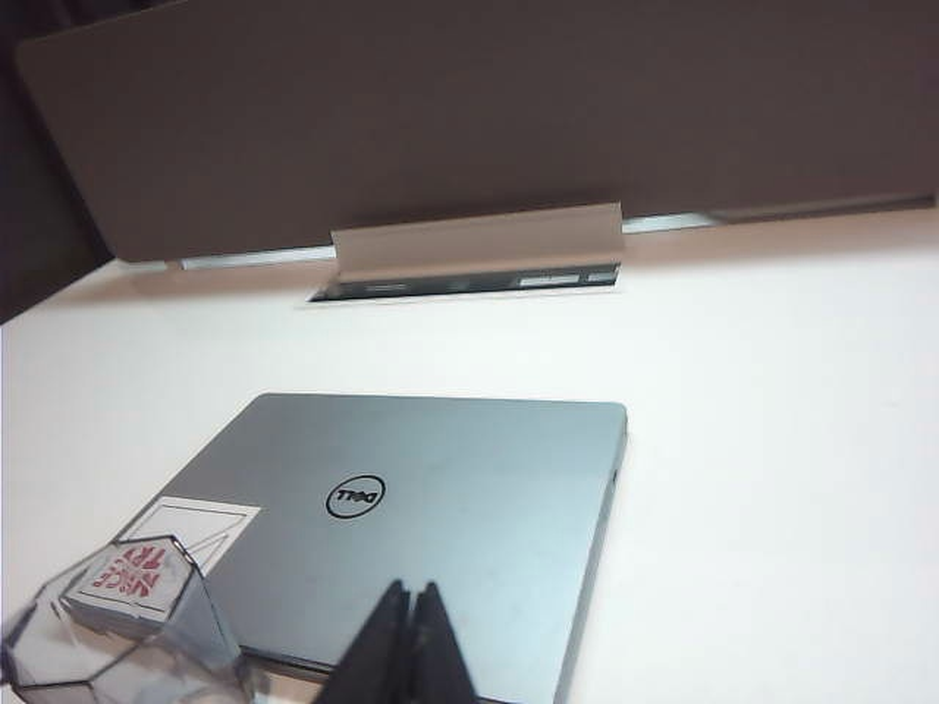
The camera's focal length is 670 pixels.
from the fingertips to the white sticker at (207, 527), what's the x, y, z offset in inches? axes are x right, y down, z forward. [-6.8, 3.2, 13.9]
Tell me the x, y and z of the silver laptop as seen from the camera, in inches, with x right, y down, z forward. [0.0, 3.6, 16.4]
